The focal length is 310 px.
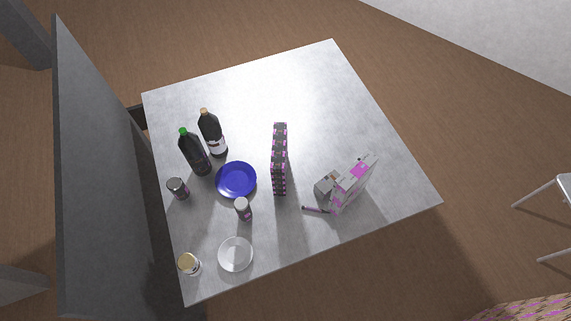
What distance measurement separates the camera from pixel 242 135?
5.116 feet

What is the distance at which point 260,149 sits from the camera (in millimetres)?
1519

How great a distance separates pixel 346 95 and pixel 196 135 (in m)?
0.831

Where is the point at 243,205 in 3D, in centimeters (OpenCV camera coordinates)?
(-16.3, 17.5, 122.8)

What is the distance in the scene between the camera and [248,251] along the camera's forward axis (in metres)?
1.269

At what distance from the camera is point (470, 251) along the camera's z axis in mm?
2106

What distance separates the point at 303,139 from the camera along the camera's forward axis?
154.0 cm

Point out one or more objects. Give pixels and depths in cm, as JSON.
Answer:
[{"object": "bottle", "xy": [212, 134], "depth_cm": 132.3}, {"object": "plate", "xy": [235, 179], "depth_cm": 143.8}, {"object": "box", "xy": [279, 158], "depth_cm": 119.4}]

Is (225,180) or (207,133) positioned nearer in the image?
(207,133)

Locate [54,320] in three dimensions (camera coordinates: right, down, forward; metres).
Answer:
(-1.435, 0.996, 1.954)

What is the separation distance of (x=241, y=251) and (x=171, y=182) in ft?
1.332

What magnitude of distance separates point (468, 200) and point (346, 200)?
1503 mm

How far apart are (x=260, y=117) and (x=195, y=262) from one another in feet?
2.556

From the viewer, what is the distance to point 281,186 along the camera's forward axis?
1307mm

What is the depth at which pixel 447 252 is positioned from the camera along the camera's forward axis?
2105 mm

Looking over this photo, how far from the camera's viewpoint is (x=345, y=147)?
4.966 feet

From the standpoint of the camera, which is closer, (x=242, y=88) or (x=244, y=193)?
(x=244, y=193)

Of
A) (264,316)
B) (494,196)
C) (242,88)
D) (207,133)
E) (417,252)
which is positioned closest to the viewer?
(207,133)
